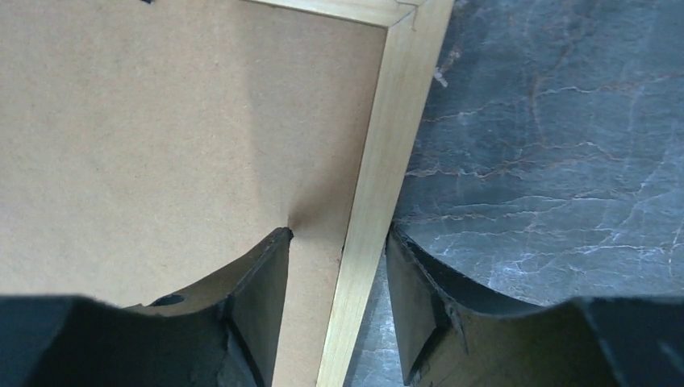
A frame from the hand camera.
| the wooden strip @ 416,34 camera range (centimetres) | 10 |
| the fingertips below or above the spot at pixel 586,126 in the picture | below |
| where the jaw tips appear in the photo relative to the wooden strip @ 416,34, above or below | below |
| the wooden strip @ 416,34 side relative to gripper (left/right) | right |
